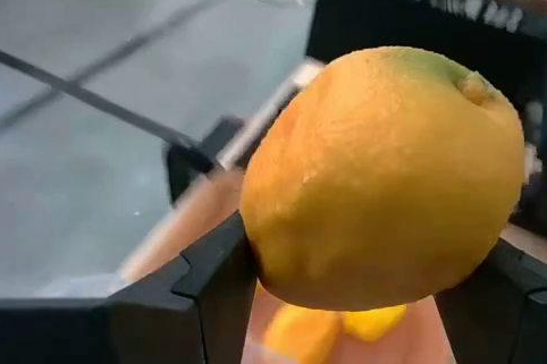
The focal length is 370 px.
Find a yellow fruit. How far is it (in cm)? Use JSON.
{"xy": [383, 180], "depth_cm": 6.5}
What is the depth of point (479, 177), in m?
0.065
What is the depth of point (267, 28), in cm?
235.2
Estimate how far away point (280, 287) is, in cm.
8.5
